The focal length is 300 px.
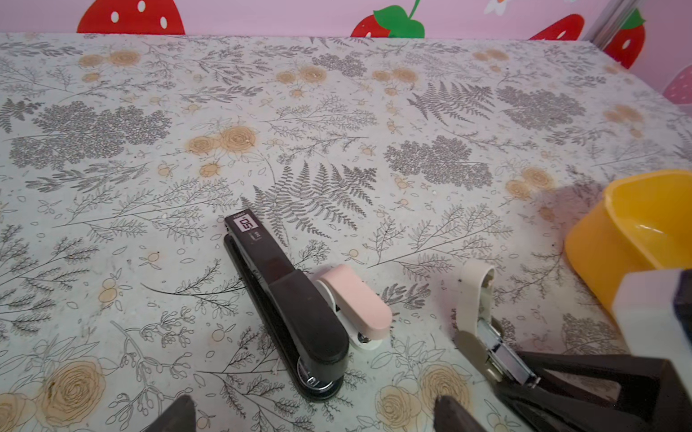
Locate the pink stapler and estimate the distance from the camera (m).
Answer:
[357,299], 0.217 m

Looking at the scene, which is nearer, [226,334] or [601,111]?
[226,334]

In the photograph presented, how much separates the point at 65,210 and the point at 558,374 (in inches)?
17.59

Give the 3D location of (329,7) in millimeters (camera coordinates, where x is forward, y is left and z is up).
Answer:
(540, 32, 330)

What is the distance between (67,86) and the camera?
351 mm

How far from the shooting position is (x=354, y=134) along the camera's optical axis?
0.391m

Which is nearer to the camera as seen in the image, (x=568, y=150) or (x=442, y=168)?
(x=442, y=168)

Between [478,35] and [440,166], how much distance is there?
422 mm

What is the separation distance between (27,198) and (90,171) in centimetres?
5.6

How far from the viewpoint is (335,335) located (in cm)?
17.3

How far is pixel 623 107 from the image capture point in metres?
0.553

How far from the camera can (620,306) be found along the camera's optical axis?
0.504 ft

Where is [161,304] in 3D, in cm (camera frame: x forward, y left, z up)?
(22.2, 14.7, -6.6)

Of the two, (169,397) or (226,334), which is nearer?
(169,397)

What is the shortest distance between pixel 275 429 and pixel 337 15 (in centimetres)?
58.7

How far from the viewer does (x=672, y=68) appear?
648mm

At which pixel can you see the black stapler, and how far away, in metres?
(285, 302), 0.185 metres

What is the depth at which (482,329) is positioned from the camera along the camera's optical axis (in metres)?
0.236

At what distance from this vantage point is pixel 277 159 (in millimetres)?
341
